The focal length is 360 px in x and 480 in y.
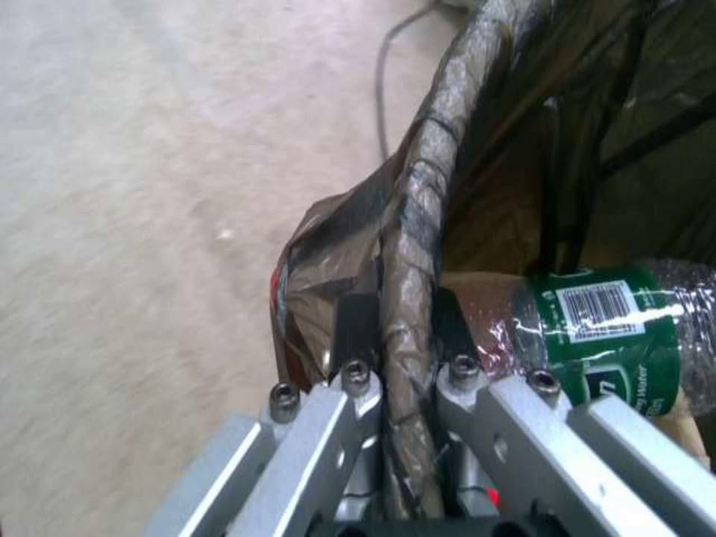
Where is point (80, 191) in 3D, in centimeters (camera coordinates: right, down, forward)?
(-37.1, -8.2, 48.2)

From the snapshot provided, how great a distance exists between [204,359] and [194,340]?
0.077 ft

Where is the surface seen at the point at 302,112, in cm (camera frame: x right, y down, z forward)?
(-9.6, -21.2, 64.1)

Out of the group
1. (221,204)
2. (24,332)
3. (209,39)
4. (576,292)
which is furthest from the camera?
(209,39)

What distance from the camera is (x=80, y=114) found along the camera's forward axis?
495 millimetres

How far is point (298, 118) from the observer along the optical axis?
0.633 m

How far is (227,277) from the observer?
0.479 metres

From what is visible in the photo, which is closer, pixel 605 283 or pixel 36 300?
pixel 605 283

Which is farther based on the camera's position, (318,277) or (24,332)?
(24,332)

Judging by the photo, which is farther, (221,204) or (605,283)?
(221,204)

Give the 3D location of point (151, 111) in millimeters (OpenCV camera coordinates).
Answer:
(-327, -192, 572)

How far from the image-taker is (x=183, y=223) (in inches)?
19.97

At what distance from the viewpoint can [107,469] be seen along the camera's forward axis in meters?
0.365

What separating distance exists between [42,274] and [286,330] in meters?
0.428

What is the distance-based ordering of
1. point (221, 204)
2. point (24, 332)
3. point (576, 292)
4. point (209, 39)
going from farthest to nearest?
point (209, 39) > point (221, 204) > point (24, 332) > point (576, 292)

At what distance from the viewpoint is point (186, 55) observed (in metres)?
0.636

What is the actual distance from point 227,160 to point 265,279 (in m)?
0.182

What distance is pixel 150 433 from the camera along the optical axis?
38.4cm

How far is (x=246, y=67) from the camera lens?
67.7cm

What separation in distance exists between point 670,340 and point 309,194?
466 mm

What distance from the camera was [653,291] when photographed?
0.171 metres

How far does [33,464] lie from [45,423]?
3.1 cm

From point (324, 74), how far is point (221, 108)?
0.662ft
